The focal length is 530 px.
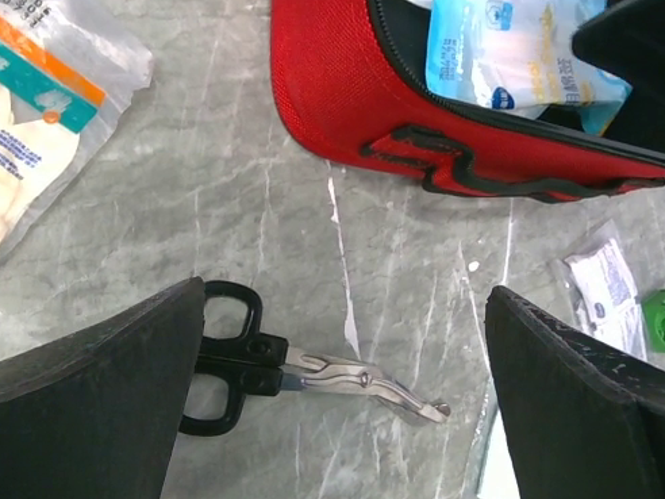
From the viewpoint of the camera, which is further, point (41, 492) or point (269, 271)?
point (269, 271)

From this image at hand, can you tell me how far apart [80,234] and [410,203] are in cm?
15.9

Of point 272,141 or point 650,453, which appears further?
point 272,141

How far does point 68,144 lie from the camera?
0.663 ft

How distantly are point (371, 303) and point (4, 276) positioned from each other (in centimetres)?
15.4

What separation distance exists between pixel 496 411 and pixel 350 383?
0.101 m

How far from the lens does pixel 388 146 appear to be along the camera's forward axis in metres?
0.222

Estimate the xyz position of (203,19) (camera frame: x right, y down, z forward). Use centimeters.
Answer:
(-5.8, -10.3, 23.6)

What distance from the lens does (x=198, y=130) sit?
23.1 centimetres

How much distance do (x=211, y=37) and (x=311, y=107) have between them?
5.9cm

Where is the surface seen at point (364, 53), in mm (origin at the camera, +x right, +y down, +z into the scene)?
(11, -69, 183)

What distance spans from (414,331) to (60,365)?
208mm

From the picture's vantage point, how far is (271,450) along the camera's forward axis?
0.770 feet

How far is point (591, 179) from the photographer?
271 mm

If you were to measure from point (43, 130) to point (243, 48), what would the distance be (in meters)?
0.094

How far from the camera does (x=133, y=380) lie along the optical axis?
10.7 cm

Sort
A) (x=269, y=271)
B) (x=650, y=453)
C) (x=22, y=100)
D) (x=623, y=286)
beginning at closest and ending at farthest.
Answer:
(x=650, y=453) < (x=22, y=100) < (x=269, y=271) < (x=623, y=286)

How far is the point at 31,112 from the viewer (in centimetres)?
19.8

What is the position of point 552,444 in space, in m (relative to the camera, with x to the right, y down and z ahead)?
(0.040, 0.036, 0.095)

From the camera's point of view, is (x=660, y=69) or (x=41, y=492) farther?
(x=660, y=69)

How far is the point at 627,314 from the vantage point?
34.5 centimetres

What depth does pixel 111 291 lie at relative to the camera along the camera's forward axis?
8.26 inches

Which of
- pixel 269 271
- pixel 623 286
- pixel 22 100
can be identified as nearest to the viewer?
pixel 22 100
